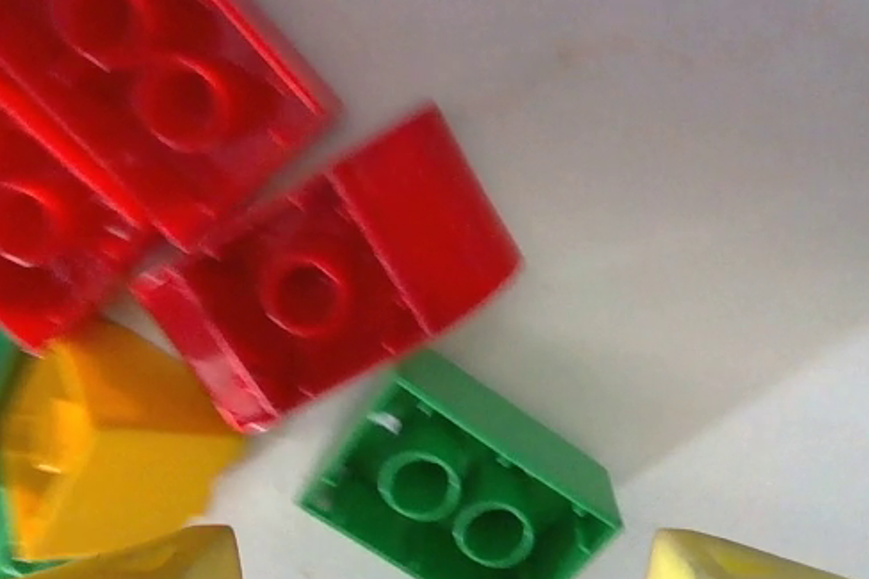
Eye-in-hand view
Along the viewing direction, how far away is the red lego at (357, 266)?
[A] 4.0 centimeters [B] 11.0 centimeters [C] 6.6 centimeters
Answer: B
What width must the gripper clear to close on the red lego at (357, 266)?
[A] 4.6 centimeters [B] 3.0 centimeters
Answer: B
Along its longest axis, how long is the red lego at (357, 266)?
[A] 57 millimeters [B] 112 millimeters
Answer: A
